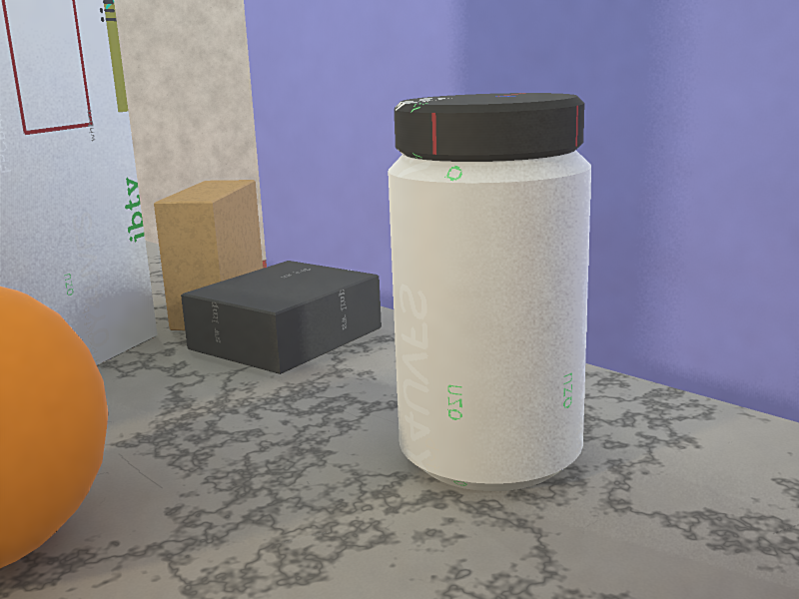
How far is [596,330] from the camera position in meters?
0.537

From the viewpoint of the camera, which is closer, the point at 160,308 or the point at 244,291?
the point at 244,291

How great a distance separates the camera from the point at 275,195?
0.764 meters

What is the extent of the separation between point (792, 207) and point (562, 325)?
0.842 feet

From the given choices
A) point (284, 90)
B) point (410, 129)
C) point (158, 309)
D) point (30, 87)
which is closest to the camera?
point (410, 129)

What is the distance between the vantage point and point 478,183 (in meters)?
0.218

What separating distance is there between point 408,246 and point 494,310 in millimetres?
31

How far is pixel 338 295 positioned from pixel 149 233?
9.966 ft

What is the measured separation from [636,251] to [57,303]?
0.330m

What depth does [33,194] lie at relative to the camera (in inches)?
12.81

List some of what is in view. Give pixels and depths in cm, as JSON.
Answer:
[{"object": "jar", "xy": [490, 286], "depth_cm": 22.5}]

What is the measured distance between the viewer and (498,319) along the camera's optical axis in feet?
0.748

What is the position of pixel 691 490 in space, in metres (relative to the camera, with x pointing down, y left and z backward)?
(0.057, -0.087, -0.246)

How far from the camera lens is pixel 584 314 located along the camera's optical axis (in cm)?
24.6

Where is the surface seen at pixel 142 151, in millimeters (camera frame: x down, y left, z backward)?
(-569, 987, -3157)

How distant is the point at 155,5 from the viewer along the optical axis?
3.073 m

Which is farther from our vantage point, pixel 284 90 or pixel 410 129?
pixel 284 90

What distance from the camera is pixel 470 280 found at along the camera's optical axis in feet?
0.741
